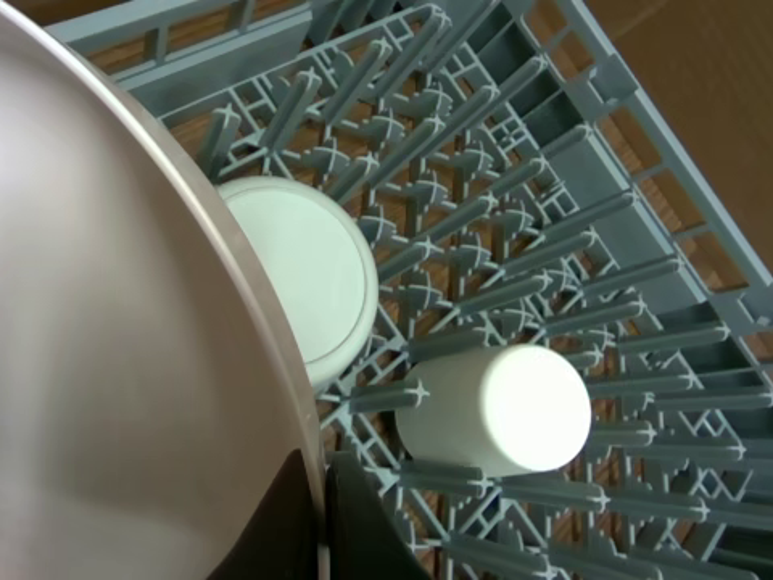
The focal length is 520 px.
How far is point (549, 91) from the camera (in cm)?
39.3
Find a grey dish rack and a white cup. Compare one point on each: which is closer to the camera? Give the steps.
Grey dish rack: pixel (459, 113), depth ~ 32.8 cm
White cup: pixel (498, 419), depth ~ 23.2 cm
Comparison: 23.2 < 32.8
Answer: white cup
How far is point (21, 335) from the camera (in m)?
0.113
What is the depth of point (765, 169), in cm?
43.1
